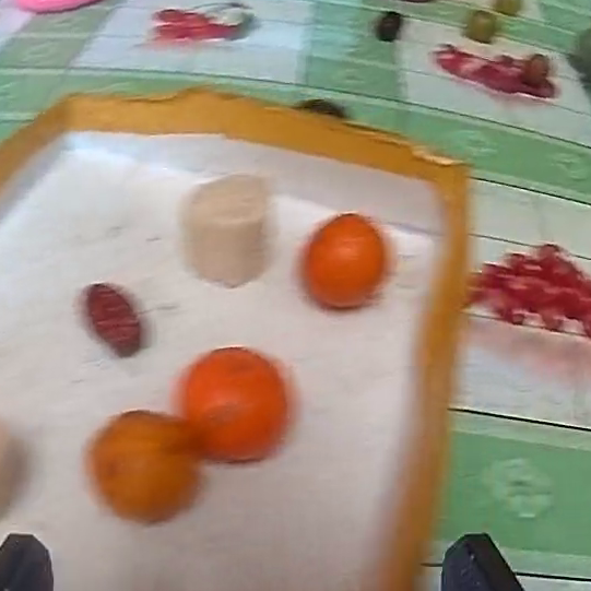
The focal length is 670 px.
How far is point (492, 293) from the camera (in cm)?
26.4
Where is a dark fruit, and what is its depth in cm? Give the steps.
Location: (111, 311)
Endpoints: (96, 283), (132, 355)
Size in pixels = √((132 − 96)² + (355 − 283)²) = 80 px
Physical size ≈ 2.9 cm
Depth = focal length × physical size / size in pixels = 670 × 2.9 / 80 = 24.3 cm
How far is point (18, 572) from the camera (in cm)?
9.8
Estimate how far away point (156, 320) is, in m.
0.245
